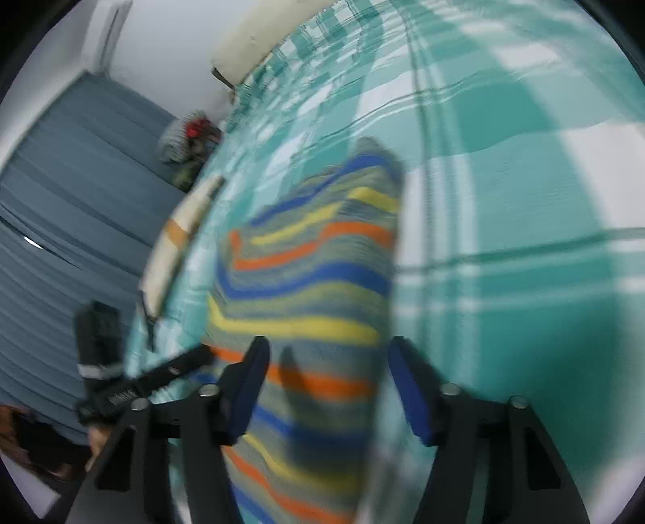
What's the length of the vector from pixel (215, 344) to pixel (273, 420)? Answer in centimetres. About 10.1 centimetres.
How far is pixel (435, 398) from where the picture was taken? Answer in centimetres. Estimated at 6.4 centimetres.
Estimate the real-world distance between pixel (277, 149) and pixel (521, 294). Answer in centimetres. Close to 36.1 centimetres.
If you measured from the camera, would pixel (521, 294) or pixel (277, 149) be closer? Pixel (521, 294), I think.
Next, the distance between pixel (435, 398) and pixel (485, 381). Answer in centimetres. Best guess: 2.2 centimetres.
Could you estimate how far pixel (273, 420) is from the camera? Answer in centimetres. It's 11.5 centimetres away.
